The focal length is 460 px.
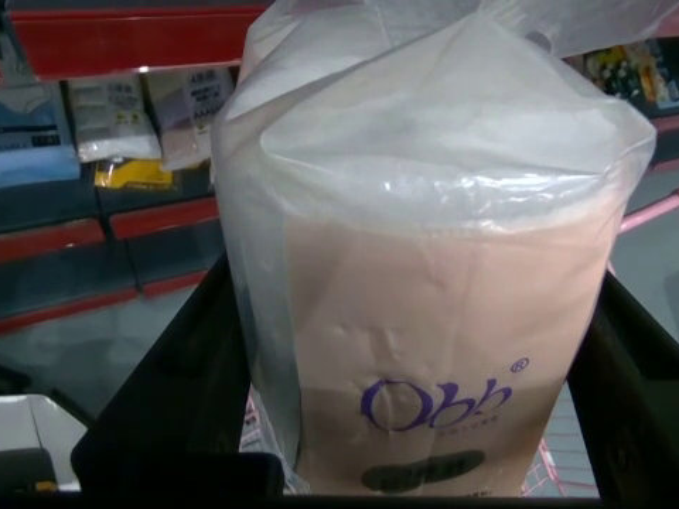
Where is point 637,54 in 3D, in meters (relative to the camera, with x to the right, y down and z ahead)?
(0.672, -0.453, 1.005)

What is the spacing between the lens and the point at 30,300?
933mm

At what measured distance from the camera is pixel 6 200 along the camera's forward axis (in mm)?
607

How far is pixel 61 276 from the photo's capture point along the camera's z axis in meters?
0.953

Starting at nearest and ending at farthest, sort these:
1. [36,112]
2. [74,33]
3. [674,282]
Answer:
1. [74,33]
2. [36,112]
3. [674,282]

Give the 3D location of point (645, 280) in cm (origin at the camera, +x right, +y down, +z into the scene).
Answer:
(105.5, 9.1, 153.7)

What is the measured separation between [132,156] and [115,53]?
382 millimetres

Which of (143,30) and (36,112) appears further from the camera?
(36,112)

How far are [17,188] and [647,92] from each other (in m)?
1.199

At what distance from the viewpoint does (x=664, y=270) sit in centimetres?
157.3

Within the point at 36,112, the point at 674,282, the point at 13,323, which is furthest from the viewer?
the point at 674,282

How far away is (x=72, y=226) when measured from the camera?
2.083 feet

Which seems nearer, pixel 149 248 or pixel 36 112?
pixel 36 112

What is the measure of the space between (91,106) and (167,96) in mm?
95

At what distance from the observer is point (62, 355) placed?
3.265 feet

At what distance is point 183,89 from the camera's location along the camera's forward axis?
637 millimetres

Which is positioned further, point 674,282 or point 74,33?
point 674,282

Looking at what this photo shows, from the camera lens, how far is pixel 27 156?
0.589 m

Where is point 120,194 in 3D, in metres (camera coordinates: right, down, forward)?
(-0.301, -0.083, 0.653)

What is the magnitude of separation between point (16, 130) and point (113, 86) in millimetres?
127

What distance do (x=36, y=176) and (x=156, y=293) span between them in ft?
1.589

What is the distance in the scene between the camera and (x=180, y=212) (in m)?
0.683

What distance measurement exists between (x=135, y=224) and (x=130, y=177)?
6.5cm
